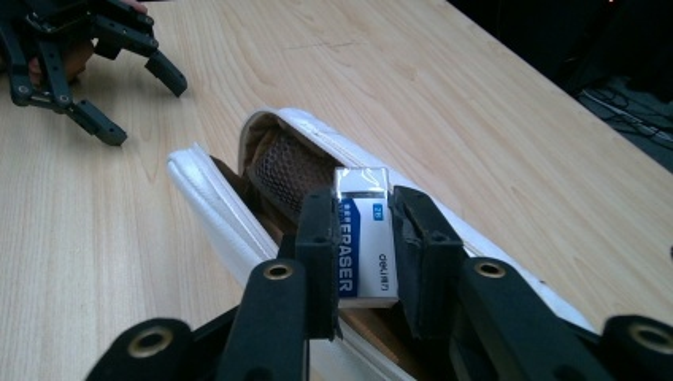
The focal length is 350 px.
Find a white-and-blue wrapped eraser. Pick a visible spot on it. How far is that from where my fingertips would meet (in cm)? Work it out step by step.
Where the fingertips would meet: at (363, 210), depth ≈ 11.2 cm
White-and-blue wrapped eraser: at (365, 237), depth ≈ 8.8 cm
Ahead = object depth - fingertip depth = 8.8 - 11.2 = -2.4 cm
Right of the fingertips ≈ -0.1 cm
Down from the fingertips ≈ 0.5 cm
Straight-line distance = √(ahead² + right² + down²) = √((-2.4)² + (-0.1)² + 0.5²) = 2.5 cm
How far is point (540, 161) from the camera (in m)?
0.34
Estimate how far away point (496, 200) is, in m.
0.30
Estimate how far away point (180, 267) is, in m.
0.23
